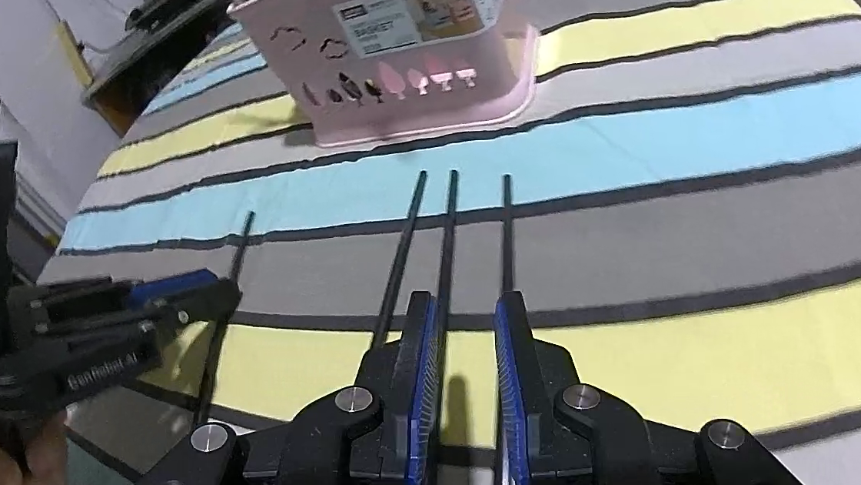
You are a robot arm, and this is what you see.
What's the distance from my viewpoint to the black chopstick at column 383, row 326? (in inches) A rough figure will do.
Close to 7 inches.

